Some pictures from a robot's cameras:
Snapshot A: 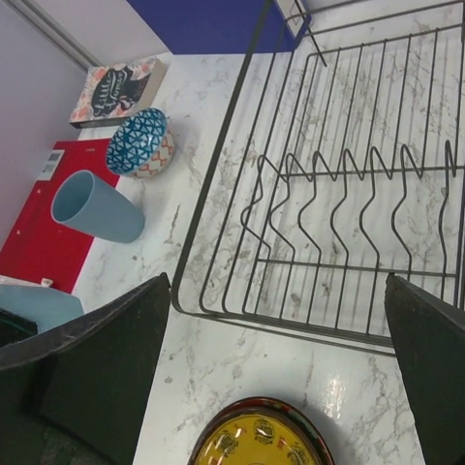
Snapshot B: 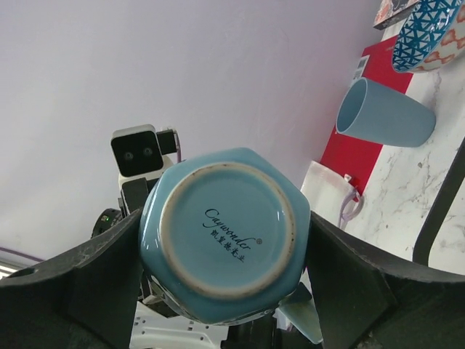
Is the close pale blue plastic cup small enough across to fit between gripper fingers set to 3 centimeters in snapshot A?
No.
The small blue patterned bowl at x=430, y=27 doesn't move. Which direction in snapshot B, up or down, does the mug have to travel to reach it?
Up.
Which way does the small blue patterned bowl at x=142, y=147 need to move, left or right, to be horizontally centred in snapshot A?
Right.
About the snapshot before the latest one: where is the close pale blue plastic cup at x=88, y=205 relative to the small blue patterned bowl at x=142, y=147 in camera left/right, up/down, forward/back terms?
Left by 1.7 centimeters, then down by 10.4 centimeters, then back by 13.9 centimeters.
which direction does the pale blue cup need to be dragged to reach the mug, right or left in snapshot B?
Left.
